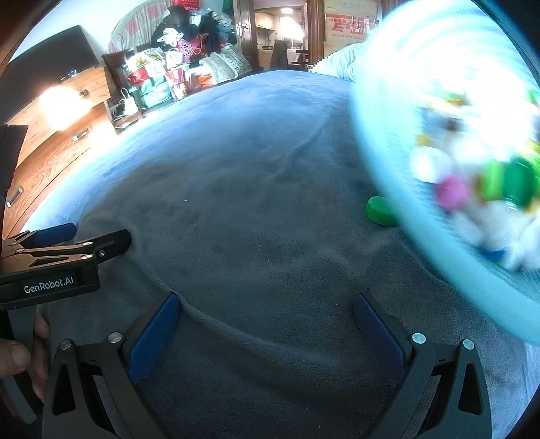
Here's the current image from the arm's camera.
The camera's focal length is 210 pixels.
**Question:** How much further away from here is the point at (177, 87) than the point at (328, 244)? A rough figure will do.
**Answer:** 83 centimetres

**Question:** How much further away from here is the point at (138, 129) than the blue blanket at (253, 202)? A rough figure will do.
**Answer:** 21 centimetres

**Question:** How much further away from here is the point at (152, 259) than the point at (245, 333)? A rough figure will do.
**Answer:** 4 centimetres

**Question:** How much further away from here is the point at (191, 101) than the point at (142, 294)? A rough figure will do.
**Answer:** 34 centimetres

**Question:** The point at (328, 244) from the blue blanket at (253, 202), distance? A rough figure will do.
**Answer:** 7 centimetres

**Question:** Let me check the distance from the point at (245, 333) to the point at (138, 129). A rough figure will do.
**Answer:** 50 centimetres

